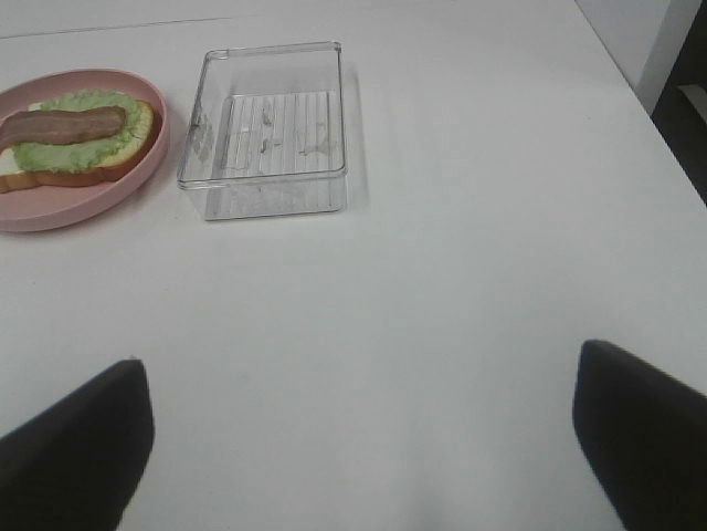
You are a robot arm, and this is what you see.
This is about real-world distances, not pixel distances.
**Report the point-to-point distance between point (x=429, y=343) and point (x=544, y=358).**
Roughly 76 mm

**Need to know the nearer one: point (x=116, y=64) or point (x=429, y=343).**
Point (x=429, y=343)

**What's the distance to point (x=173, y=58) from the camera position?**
Roughly 631 mm

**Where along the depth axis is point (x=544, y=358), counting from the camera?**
Roughly 371 mm

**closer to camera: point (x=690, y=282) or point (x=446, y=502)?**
Point (x=446, y=502)

